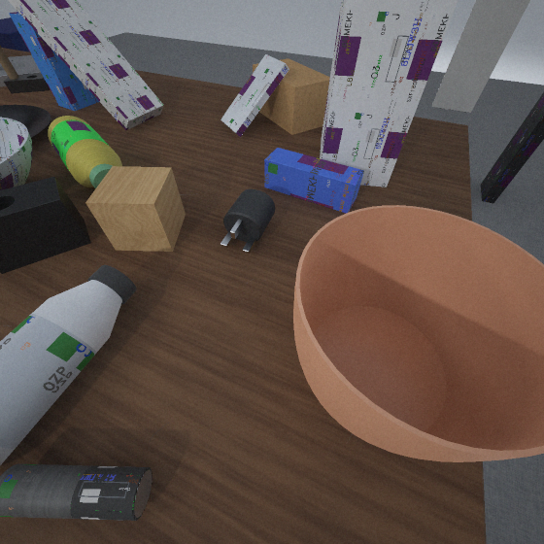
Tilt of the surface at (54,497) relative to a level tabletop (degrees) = 15
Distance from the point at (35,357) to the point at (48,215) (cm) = 14
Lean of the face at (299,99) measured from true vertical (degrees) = 0
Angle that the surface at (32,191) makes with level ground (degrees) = 0
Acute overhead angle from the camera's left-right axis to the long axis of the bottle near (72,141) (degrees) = 50
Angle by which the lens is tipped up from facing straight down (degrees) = 39
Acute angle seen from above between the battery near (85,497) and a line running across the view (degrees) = 1
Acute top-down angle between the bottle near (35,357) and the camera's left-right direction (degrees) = 68
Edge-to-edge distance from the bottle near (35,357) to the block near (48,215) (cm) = 7
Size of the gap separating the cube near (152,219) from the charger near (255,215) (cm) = 5
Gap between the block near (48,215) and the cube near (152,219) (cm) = 3
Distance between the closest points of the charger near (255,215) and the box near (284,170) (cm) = 5
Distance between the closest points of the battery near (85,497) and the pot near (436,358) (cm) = 10
